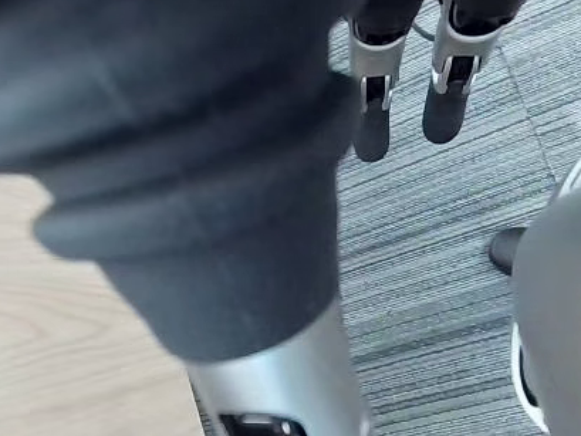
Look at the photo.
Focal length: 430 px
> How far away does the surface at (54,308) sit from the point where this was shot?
I'd say 470 millimeters.
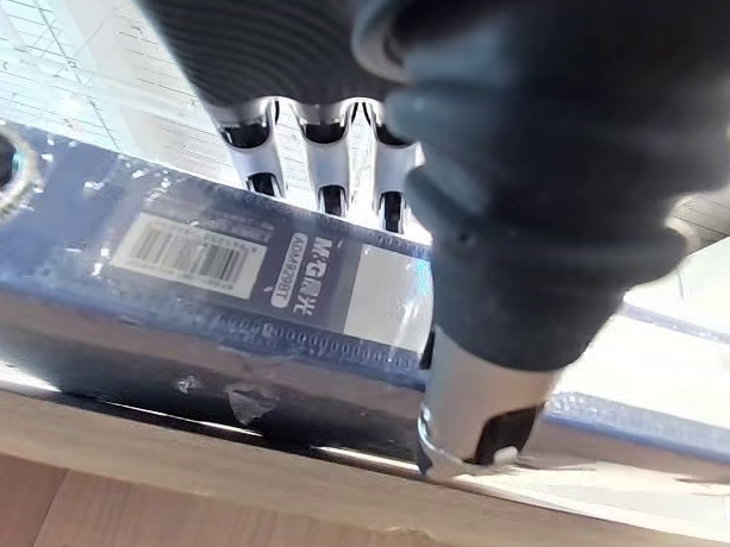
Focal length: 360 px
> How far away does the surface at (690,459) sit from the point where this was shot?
I'd say 113 millimeters.
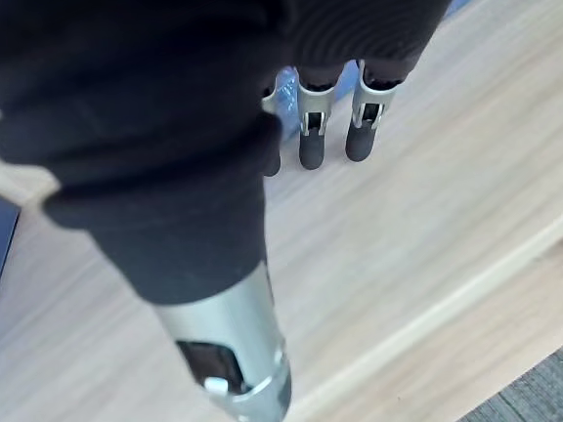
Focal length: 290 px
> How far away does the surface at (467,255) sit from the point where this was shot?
I'd say 102 millimeters.
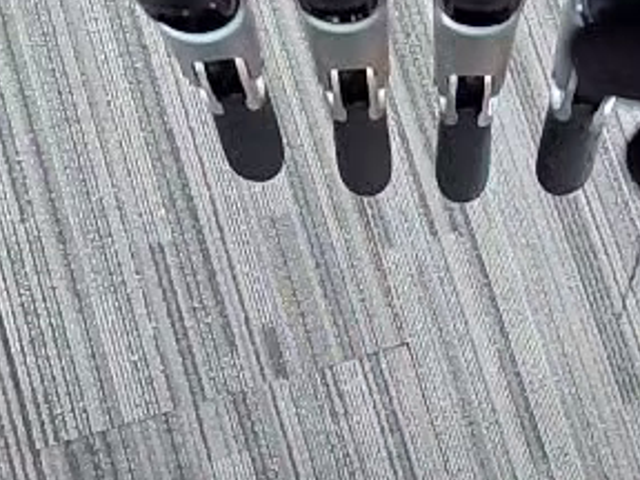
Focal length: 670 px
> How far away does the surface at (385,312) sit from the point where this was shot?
I'd say 612 millimeters.
